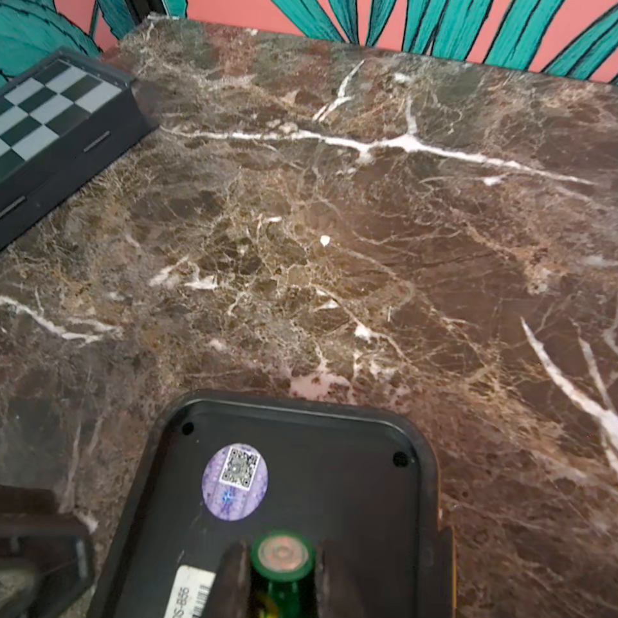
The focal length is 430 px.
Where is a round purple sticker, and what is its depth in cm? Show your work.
Pixel: (236, 473)
Endpoints: (202, 482), (267, 482)
Span in pixels = 267 - 202 = 65 px
Actual span: about 2.3 cm
Depth = focal length * actual span / span in pixels = 430 * 2.3 / 65 = 15.2 cm
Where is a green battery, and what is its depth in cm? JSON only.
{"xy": [283, 559], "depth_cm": 8.8}
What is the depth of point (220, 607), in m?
0.073
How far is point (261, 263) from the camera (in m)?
0.244
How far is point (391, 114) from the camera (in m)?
0.287
